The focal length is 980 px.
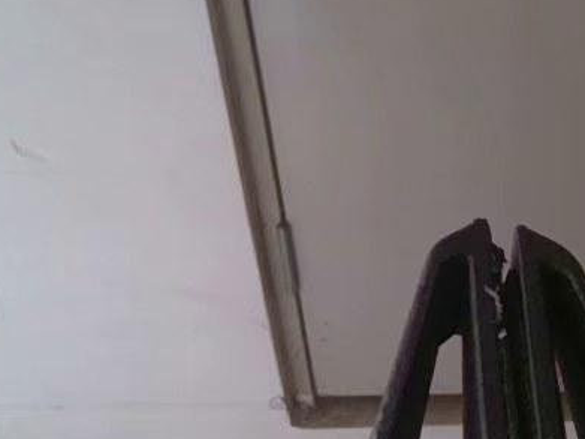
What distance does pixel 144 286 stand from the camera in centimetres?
118.1

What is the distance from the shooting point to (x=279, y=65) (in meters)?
1.027

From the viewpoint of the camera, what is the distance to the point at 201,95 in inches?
40.19

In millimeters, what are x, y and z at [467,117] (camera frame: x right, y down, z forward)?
(187, -108, 1034)

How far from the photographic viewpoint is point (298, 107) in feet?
3.450

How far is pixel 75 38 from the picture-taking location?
100.2cm

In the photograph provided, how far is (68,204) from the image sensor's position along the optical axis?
3.681 ft

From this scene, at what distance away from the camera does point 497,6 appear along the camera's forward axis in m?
0.961

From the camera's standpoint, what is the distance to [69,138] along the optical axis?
3.514 feet

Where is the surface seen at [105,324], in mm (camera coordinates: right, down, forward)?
(-226, 129, 1221)

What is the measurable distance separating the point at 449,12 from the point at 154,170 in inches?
14.00

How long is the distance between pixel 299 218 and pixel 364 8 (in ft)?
0.873

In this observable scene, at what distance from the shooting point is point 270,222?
3.743ft

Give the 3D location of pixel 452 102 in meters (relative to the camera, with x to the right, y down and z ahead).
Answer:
(0.169, -0.123, 1.024)
